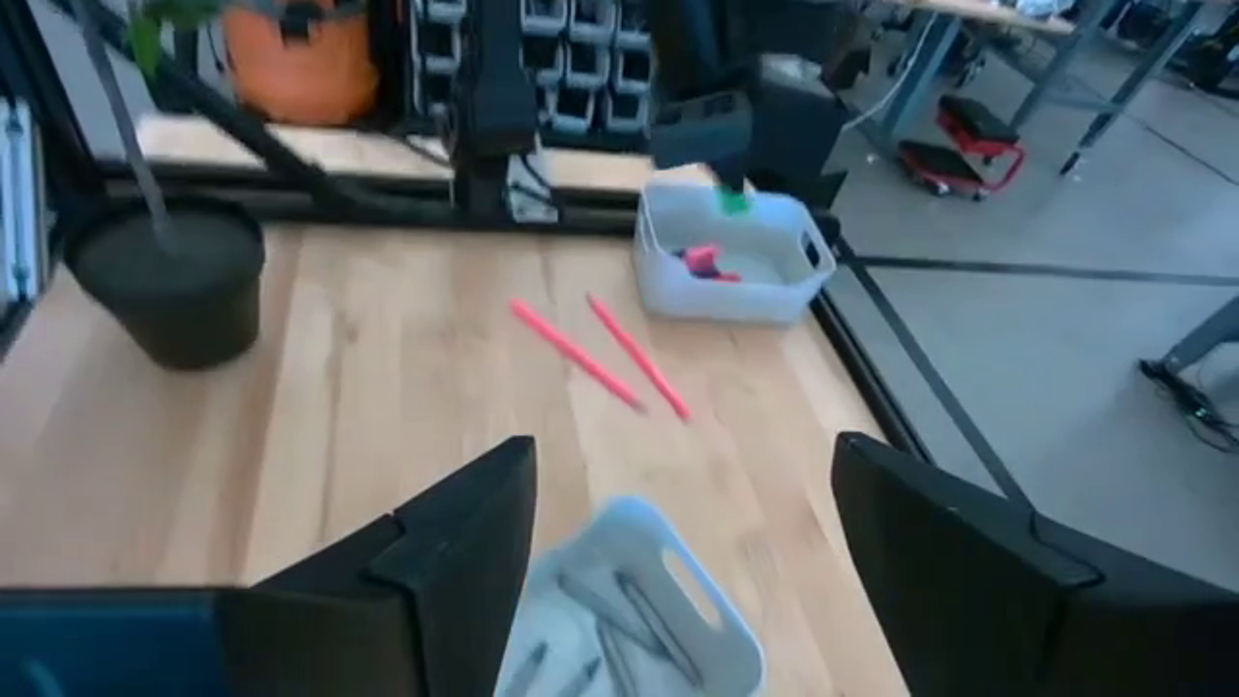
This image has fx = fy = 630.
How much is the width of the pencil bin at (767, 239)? 21.0 centimetres or so.
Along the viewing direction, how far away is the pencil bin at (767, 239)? I'd say 74.3 centimetres.
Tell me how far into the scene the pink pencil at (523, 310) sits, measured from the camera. It's about 60.9 centimetres away.
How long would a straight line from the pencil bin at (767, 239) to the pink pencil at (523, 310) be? Looks like 31.5 centimetres.
